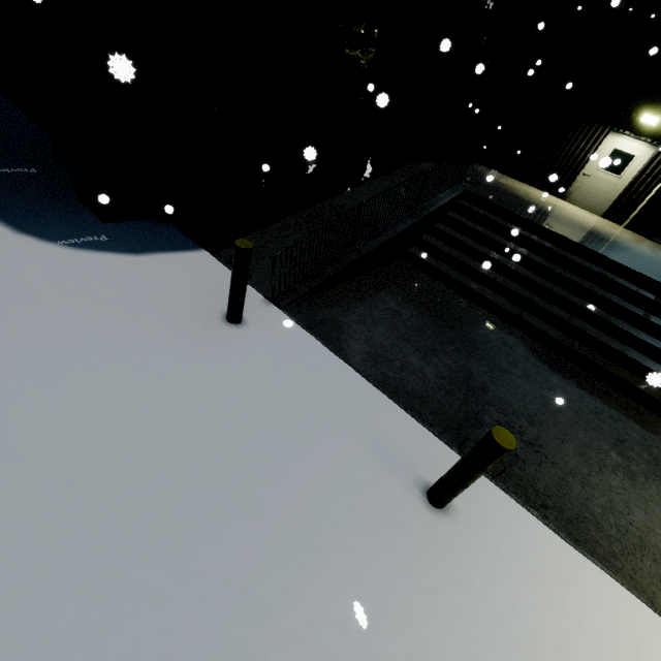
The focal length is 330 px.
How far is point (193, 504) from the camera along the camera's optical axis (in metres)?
2.73

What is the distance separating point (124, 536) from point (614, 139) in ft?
54.4

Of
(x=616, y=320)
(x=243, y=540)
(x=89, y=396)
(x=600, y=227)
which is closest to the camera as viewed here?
(x=243, y=540)

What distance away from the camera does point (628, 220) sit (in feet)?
38.6

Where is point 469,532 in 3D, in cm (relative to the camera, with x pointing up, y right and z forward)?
(-196, 135, 321)

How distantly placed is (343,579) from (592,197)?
603 inches

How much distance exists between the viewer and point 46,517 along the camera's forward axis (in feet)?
7.84

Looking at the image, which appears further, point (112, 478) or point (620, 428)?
point (620, 428)

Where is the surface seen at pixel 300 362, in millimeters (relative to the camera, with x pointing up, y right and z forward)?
(-409, -395, 4289)

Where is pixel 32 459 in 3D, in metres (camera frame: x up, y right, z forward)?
(-1.03, -2.38, 2.64)

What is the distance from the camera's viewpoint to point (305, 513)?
2.91m

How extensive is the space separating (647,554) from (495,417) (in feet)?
6.59

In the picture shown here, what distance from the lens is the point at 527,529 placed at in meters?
3.42

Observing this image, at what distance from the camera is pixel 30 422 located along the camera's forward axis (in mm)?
2830

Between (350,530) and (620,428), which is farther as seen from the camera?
(620,428)

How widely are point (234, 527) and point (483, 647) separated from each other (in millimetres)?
2149

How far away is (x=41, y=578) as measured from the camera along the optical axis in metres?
2.15

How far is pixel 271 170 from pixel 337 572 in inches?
315

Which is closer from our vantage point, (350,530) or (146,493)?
(146,493)

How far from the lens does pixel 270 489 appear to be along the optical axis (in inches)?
118

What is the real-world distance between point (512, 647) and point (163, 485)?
308cm

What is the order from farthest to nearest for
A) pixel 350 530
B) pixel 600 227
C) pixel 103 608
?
pixel 600 227, pixel 350 530, pixel 103 608

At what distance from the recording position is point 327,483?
318 cm
